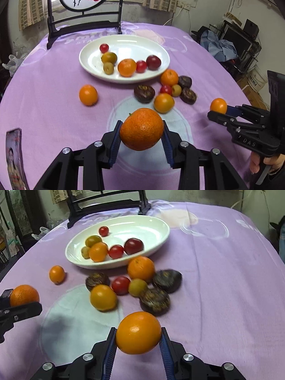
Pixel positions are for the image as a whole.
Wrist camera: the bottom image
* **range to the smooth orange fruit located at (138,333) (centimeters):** 9.9
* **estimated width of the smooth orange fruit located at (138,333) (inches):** 1.4
